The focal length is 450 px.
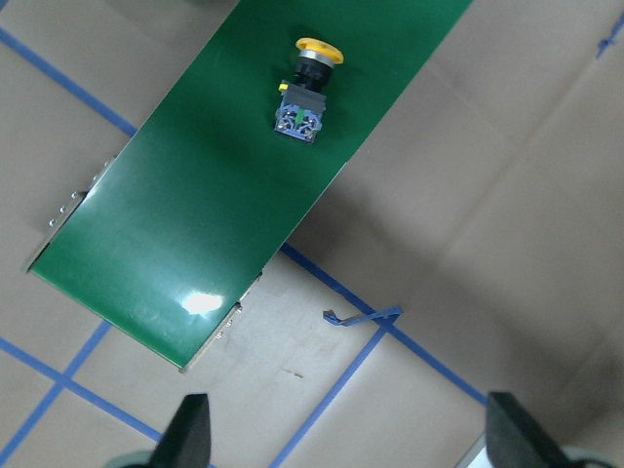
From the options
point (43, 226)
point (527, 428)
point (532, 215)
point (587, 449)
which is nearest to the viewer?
point (527, 428)

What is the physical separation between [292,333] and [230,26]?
0.303 meters

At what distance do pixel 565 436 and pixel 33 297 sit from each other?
638 millimetres

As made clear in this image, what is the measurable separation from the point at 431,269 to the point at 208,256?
25.2 centimetres

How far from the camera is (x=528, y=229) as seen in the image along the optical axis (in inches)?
20.41

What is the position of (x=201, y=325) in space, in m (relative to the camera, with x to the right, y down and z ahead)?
(-0.099, 0.079, 0.390)

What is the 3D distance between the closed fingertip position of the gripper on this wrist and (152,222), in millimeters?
263

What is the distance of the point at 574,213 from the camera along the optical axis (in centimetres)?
52.6

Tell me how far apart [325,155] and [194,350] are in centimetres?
20.3

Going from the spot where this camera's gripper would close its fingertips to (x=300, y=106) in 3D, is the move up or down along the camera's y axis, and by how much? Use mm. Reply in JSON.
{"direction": "up", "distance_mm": 158}

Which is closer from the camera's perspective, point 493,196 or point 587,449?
point 493,196

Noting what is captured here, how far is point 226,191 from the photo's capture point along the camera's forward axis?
0.376 metres

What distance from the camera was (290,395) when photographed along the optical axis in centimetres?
49.5

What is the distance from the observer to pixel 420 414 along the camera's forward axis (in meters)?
0.529

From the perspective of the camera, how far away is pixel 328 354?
1.627 ft

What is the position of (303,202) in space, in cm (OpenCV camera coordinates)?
(-1.1, -2.7, 38.8)

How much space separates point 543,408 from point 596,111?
1.186 feet

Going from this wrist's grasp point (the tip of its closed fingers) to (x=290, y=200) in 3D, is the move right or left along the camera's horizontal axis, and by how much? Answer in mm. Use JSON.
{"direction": "left", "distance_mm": 34}

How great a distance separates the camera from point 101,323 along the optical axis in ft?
1.463

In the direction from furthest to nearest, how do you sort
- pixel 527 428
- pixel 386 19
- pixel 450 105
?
1. pixel 450 105
2. pixel 386 19
3. pixel 527 428

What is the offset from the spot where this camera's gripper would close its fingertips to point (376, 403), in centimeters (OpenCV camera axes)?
(5.8, 13.6, 35.6)

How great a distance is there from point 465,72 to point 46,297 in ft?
1.572

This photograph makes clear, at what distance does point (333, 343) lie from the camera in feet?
1.624

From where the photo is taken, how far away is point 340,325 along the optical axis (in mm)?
489

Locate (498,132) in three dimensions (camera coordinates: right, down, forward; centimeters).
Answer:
(20.0, -11.1, 49.3)

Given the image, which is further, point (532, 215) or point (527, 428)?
point (532, 215)

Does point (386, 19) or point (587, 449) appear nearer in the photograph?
point (386, 19)
